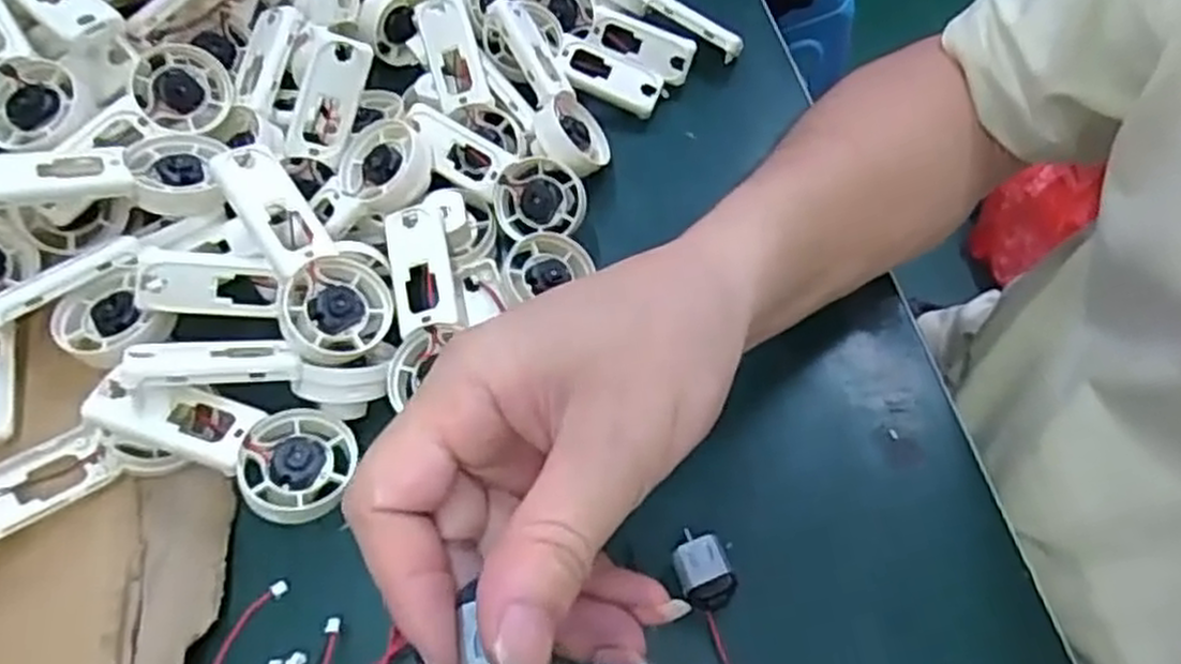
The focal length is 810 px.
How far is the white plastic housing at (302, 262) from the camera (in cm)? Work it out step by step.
Endpoints: (252, 148), (347, 363)
Physical size ≈ 9.3 cm
Size in the image = √((347 − 252)² + (363 − 148)²) = 235 px
Distance from the camera = focal length × physical size ÷ size in the image = 810 × 9.3 ÷ 235 = 32.1 cm
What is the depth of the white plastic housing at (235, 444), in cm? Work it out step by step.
Endpoints: (82, 416), (354, 474)
Physical size ≈ 10.2 cm
Size in the image = √((354 − 82)² + (474 − 416)²) = 278 px
Distance from the camera = focal length × physical size ÷ size in the image = 810 × 10.2 ÷ 278 = 29.7 cm
